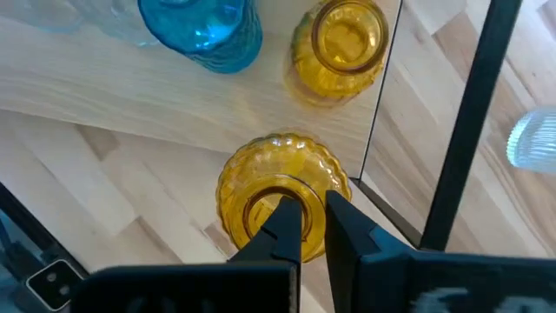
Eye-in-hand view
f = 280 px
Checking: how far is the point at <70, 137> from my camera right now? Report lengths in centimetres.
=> Somewhere near 29.9 cm.
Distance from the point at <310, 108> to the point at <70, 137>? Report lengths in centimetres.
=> About 25.8 cm, straight-line.
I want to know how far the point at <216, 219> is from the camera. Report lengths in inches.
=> It's 12.2 in away.
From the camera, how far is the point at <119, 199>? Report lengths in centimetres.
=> 30.8 cm.
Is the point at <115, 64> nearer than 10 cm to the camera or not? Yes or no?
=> No.
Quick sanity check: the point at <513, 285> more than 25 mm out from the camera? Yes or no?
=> Yes.
